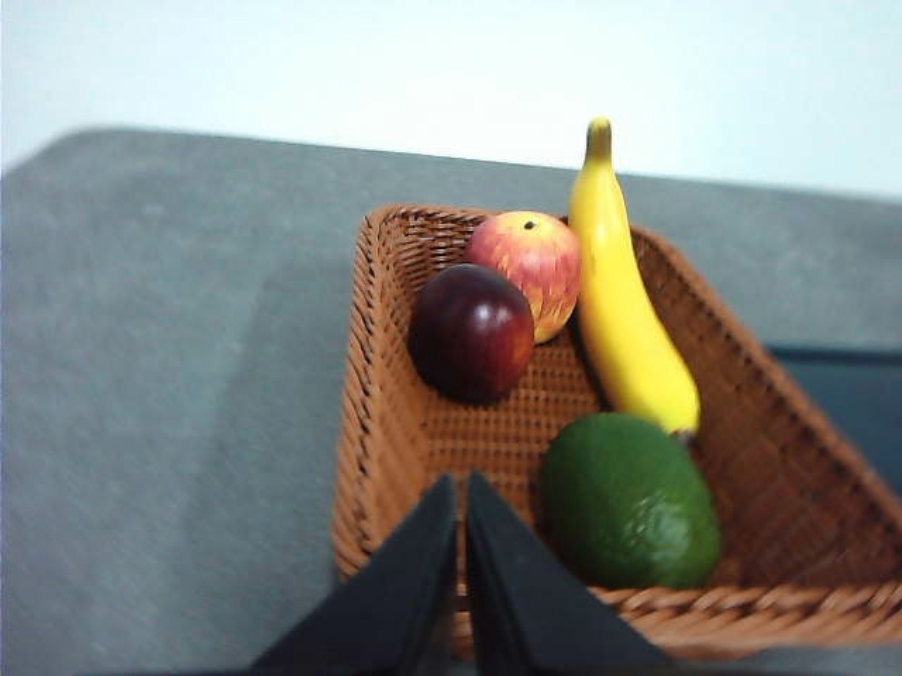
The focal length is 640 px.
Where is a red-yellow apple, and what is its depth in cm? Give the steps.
Pixel: (530, 247)
Edge pixels: (493, 215), (573, 308)
Size in pixels = sqrt((573 - 493)^2 + (308 - 215)^2) = 123 px
True size ≈ 7.0 cm
Depth = focal length * true size / size in pixels = 640 * 7.0 / 123 = 36.4 cm
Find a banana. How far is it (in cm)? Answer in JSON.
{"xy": [643, 373], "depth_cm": 31.1}
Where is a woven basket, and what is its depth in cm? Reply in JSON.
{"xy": [809, 571], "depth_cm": 23.7}
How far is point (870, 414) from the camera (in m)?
0.39
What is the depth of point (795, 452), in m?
0.26
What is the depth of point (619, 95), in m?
0.71
